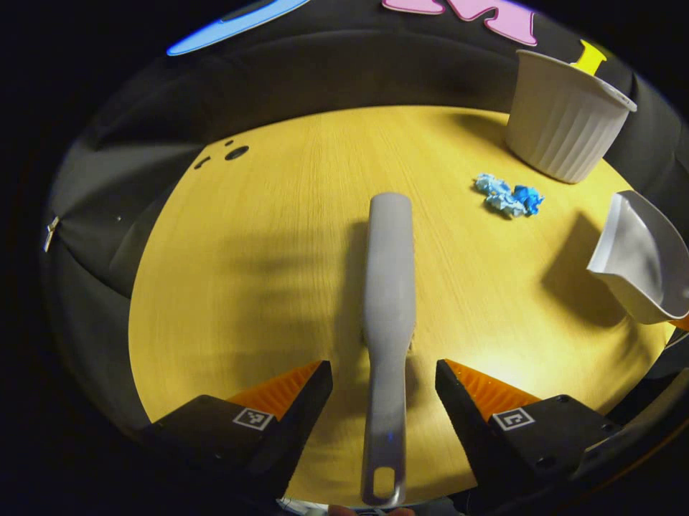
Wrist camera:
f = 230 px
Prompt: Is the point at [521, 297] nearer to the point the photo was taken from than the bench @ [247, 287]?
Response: yes

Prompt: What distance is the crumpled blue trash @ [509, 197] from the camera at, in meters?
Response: 0.215 m

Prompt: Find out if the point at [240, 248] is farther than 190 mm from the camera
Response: yes

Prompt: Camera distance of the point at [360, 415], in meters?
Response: 0.138 m

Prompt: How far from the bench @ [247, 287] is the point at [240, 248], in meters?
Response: 0.058 m

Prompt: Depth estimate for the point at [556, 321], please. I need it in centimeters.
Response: 14.1 cm

